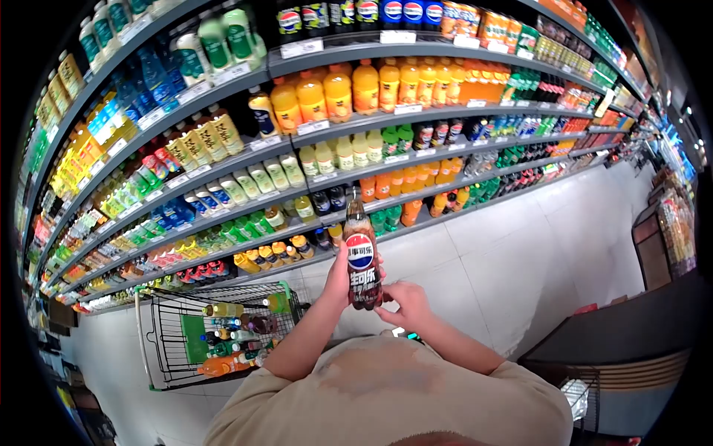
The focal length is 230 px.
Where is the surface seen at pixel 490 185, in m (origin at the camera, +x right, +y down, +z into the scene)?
(0.918, -0.289, 1.486)

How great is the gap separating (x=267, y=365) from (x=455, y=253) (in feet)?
5.146

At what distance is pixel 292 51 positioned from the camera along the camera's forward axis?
415mm

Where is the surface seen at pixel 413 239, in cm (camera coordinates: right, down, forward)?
(37.5, 11.7, 175.5)

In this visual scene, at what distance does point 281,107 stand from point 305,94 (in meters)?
0.083

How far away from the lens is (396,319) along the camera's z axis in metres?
0.418

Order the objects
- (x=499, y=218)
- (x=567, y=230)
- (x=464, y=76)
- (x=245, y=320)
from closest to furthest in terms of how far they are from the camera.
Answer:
(x=464, y=76) → (x=245, y=320) → (x=499, y=218) → (x=567, y=230)

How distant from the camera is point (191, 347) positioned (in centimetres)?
76.8

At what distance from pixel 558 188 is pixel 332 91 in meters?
2.620

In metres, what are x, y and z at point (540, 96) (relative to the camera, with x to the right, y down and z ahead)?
(0.885, -0.645, 0.758)

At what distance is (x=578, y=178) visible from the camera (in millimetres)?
1924

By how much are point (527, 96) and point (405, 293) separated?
3.576 feet

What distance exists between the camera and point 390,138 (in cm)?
87.3

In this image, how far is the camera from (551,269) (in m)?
1.592

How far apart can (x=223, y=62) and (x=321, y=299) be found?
60.5 centimetres

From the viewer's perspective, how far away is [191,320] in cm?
86.6

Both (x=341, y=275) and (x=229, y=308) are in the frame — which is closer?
(x=341, y=275)

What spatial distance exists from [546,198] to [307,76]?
241.5cm

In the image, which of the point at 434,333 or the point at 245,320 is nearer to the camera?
the point at 434,333

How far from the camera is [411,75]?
2.000 feet

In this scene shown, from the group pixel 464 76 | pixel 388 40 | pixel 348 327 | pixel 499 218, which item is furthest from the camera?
pixel 499 218

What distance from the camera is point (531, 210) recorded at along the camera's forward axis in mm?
1693

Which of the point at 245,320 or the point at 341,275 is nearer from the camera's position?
the point at 341,275
